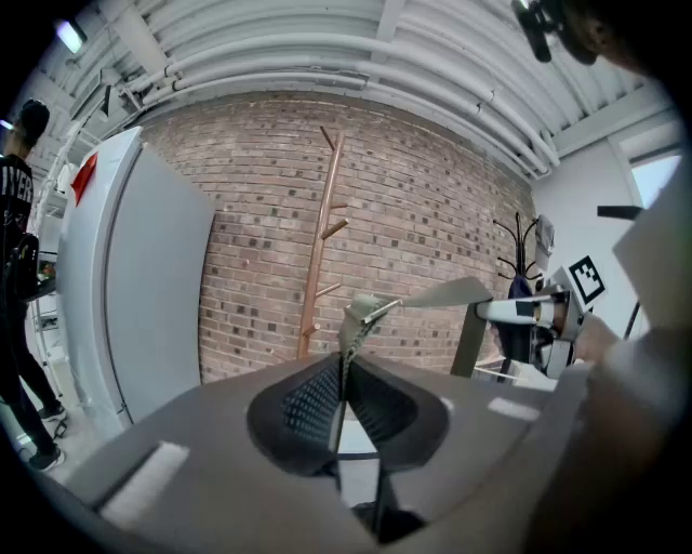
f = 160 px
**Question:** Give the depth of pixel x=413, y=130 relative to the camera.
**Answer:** Approximately 86.9 cm.

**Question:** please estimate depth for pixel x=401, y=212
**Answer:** 84.4 cm from the camera.

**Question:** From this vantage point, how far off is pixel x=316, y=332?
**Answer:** Depth: 78.6 cm.

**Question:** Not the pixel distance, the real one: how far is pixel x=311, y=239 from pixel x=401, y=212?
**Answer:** The distance is about 51.3 cm.

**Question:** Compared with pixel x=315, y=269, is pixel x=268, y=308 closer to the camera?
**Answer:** Nope.

